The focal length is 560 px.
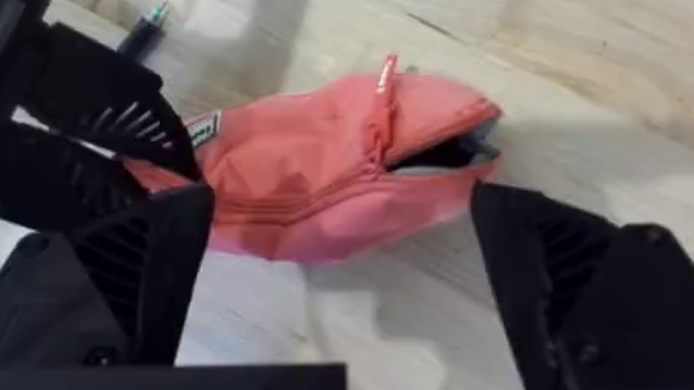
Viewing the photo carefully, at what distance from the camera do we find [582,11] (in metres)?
0.32

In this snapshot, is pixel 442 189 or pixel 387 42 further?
pixel 387 42

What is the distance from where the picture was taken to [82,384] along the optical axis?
100 millimetres

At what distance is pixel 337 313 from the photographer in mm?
358

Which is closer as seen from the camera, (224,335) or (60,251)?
(60,251)

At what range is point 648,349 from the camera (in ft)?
0.36

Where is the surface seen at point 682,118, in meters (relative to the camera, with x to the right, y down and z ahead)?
(0.189, -0.043, 0.317)

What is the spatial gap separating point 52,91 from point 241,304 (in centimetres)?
18.4

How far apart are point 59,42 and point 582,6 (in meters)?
0.28

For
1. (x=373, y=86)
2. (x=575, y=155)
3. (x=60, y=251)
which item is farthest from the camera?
(x=575, y=155)

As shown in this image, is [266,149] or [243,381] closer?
[243,381]

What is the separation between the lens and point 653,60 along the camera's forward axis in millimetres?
317

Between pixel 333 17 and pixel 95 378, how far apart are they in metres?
0.29

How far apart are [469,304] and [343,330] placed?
79 mm

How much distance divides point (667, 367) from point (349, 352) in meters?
0.27

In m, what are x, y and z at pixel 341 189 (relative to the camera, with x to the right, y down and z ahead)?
(-0.003, -0.003, 0.279)

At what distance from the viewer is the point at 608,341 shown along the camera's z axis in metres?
0.11

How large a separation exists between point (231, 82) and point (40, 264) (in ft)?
0.80

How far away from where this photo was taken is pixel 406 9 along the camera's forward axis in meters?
0.34

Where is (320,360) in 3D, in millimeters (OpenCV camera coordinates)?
(-17, 104, 362)

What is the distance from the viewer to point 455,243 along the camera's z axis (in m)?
0.34

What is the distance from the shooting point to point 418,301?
350mm

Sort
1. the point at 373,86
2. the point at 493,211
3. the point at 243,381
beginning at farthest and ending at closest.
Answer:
the point at 373,86 > the point at 493,211 > the point at 243,381
